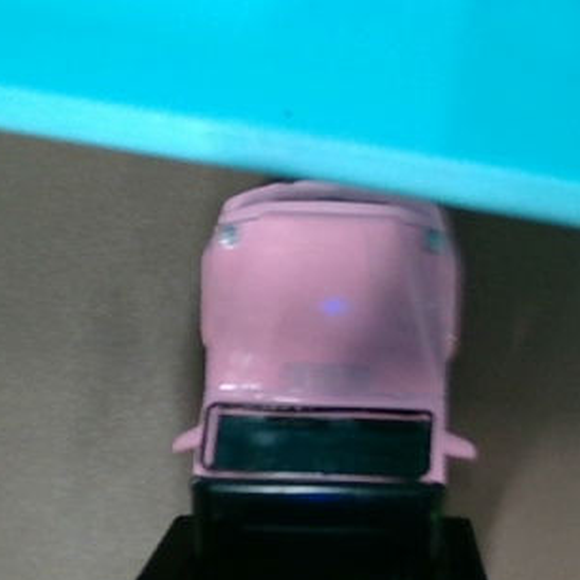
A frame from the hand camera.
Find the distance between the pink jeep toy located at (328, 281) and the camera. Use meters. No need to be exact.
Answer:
Estimated at 0.14 meters.
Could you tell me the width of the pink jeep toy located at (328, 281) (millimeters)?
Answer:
roughly 48 millimeters
